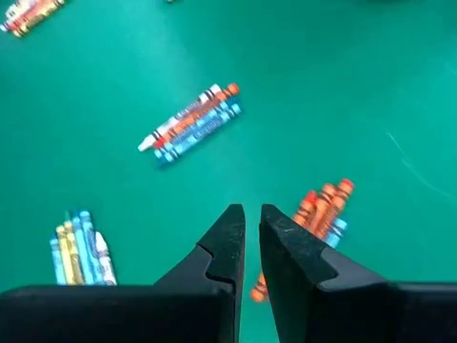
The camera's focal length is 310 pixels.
Relative to my fingers, the pale blue crayon at <222, 117> is on my left.
Measured at the fingertips, my distance to the orange crayon at <230, 91> is 18.5cm.
The up/down move of the end effector in its own frame that lines it up with the pale blue crayon at <222, 117> is 0.3cm up.
Looking through the camera, the pale blue crayon at <222, 117> is about 26.5cm away.
